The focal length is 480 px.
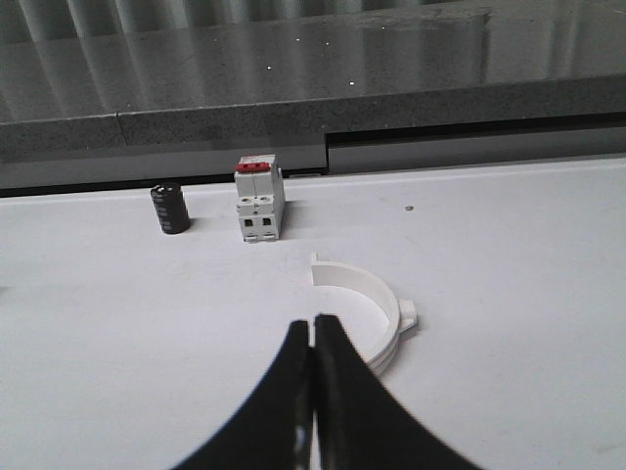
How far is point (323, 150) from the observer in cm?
56.3

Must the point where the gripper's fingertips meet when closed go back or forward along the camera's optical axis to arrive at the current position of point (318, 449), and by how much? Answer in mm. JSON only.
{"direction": "back", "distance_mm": 21}

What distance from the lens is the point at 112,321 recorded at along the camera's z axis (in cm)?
39.0

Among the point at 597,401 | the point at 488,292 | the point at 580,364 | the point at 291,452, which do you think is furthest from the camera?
the point at 488,292

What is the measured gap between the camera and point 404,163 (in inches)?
22.33

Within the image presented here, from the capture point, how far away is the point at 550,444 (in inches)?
10.47

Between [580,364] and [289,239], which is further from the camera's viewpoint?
[289,239]

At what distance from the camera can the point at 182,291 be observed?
414 mm

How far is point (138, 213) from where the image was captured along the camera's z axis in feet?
1.773

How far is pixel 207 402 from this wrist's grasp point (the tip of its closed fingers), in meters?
0.223

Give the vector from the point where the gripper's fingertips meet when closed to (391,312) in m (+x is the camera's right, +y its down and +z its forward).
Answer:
(0.055, 0.031, 0.225)

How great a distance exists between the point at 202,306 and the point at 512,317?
23.7cm

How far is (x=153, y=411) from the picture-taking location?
311mm

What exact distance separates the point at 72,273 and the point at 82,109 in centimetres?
21.4

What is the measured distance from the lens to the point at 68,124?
1.796 ft

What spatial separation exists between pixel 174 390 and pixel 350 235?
0.707 feet

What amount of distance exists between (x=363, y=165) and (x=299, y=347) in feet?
1.602

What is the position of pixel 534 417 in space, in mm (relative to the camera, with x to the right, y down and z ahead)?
(130, 112, 281)

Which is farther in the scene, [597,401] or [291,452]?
[597,401]

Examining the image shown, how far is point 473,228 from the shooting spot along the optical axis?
45.3cm

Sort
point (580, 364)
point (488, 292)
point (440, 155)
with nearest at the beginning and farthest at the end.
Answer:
point (580, 364) → point (488, 292) → point (440, 155)

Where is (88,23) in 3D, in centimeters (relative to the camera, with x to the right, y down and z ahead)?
(-50.2, -45.2, 110.2)

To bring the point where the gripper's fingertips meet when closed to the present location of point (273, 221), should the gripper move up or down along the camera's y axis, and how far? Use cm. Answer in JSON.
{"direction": "up", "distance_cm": 3.4}

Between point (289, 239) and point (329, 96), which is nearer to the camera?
point (289, 239)

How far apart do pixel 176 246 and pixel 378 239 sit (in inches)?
7.76

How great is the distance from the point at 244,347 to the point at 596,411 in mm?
225

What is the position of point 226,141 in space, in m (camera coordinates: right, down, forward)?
(-0.097, -0.095, 0.558)
